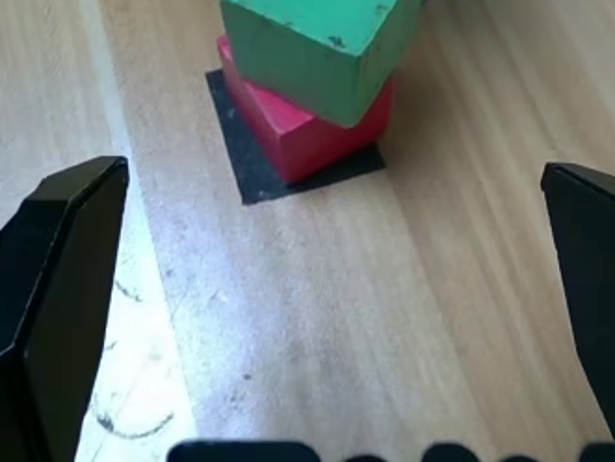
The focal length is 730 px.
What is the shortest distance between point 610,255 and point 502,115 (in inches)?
5.89

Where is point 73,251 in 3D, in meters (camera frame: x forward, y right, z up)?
(0.098, -0.031, -0.003)

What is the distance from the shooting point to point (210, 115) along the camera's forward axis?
253mm

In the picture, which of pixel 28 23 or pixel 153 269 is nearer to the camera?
pixel 153 269

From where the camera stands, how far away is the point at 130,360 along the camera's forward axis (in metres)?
0.23

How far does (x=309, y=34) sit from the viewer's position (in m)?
0.17

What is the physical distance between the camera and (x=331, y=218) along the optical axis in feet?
0.79

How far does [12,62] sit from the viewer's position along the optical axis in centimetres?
26.2

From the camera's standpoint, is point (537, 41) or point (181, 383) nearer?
point (181, 383)

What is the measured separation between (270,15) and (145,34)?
0.347ft

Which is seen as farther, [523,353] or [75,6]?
[75,6]

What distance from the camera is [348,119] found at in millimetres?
201

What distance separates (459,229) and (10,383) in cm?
17.6

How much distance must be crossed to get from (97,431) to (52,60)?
0.13 meters

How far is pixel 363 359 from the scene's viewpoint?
0.737ft

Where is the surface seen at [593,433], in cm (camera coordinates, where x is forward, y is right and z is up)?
(21.6, 8.0, -5.6)

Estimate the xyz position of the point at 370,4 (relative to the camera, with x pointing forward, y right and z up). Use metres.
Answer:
(0.174, 0.015, 0.055)

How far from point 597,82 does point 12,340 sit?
0.745ft

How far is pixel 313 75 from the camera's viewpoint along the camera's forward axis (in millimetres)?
188

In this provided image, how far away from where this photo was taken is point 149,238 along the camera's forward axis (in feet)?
0.78

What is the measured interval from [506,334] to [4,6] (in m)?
0.21
